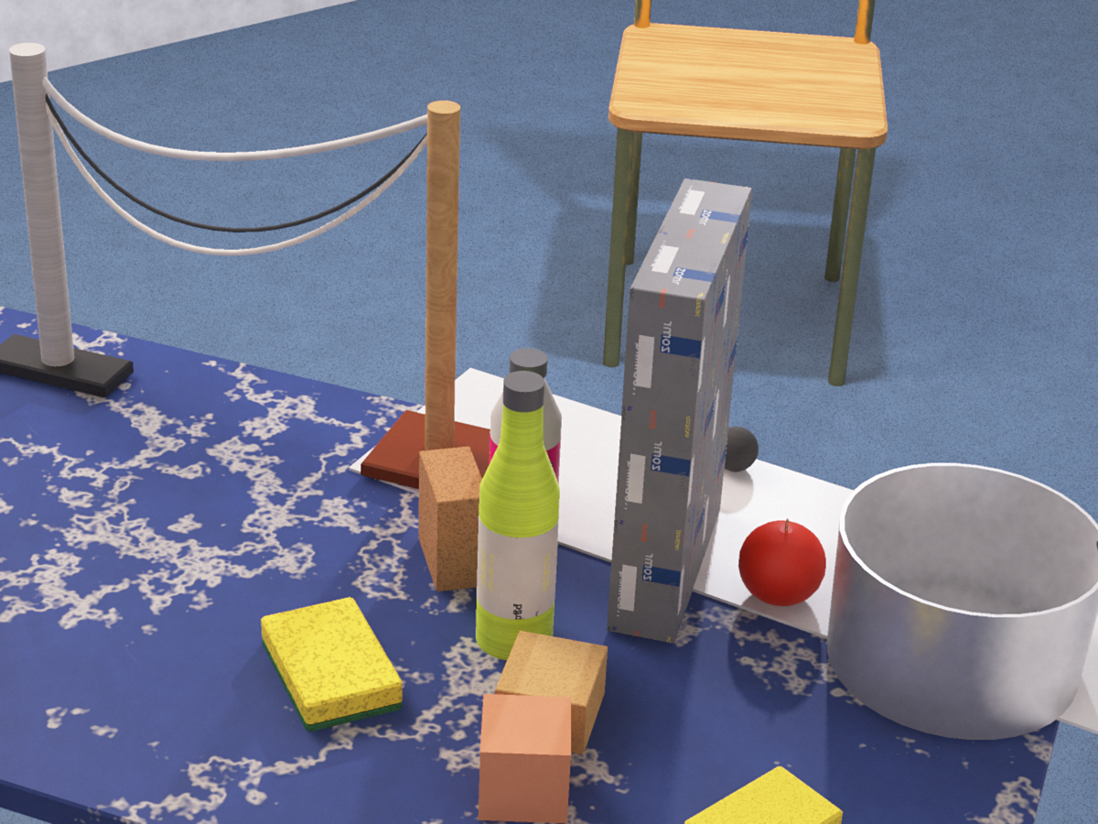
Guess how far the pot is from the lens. 1.64 metres.
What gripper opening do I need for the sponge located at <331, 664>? 0.08 metres.
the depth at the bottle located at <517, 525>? 1.49 metres.
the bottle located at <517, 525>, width 0.06 metres.
